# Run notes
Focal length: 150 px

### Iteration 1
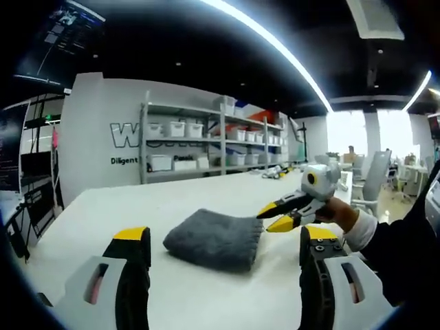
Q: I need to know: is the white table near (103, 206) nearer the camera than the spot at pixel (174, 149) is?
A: Yes
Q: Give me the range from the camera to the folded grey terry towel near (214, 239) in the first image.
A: 27 centimeters

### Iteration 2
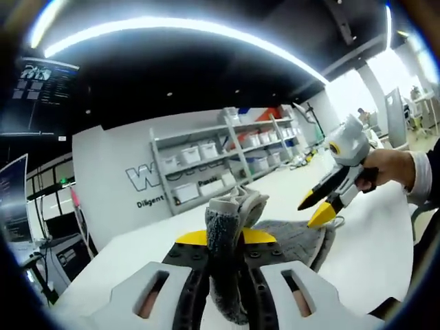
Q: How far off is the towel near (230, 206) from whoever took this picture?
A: 8 centimeters
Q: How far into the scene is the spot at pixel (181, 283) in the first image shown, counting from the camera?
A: 18 centimeters
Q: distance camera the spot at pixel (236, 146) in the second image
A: 288 centimeters

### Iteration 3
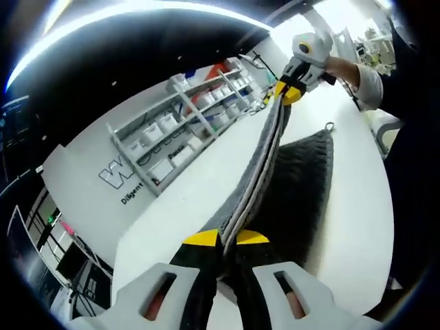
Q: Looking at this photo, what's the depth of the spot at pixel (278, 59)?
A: 399 centimeters
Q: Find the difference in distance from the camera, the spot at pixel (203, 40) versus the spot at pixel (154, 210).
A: 183 centimeters
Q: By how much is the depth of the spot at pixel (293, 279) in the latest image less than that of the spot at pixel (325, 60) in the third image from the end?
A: 187 centimeters
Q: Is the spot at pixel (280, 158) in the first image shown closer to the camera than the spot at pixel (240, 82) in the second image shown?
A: No

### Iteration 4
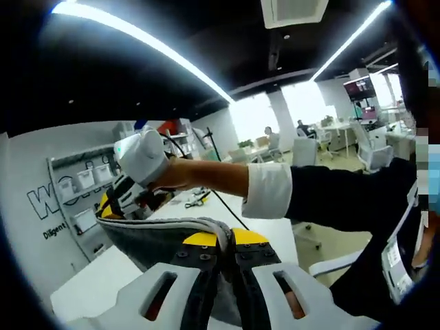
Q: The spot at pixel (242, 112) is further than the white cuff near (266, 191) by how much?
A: 508 centimeters
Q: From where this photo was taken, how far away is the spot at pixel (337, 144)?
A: 324 centimeters
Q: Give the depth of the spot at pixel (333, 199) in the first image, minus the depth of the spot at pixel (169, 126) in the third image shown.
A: -204 centimeters
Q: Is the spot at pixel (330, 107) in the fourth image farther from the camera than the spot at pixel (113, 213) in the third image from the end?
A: Yes

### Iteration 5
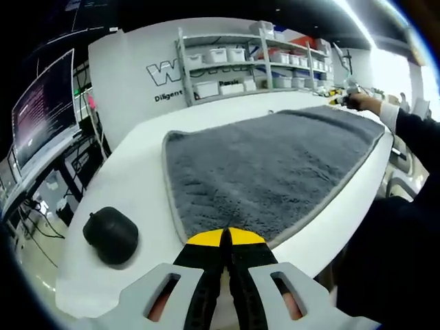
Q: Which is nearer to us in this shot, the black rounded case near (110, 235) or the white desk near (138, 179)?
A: The black rounded case
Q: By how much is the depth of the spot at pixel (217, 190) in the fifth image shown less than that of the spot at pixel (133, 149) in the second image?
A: 240 centimeters
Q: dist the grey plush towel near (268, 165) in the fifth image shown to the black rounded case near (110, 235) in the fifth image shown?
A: 21 centimeters
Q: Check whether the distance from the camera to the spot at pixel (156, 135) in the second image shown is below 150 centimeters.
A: No
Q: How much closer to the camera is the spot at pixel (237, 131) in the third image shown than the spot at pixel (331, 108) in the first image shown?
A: 280 centimeters
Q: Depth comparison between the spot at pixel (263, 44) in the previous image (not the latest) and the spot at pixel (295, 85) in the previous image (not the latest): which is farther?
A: The spot at pixel (295, 85) in the previous image (not the latest)
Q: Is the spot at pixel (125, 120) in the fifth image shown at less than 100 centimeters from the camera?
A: No
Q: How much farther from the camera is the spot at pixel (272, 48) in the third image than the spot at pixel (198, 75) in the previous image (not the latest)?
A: 139 centimeters
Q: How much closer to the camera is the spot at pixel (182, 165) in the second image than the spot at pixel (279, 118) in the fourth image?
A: 237 centimeters
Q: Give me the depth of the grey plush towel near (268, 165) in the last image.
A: 20 centimeters
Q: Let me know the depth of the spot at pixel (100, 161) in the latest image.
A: 181 centimeters
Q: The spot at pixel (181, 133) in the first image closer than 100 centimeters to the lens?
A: No
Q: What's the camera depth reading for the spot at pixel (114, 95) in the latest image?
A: 183 centimeters
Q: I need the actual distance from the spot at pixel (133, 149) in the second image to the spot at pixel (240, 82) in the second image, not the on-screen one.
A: 280 centimeters
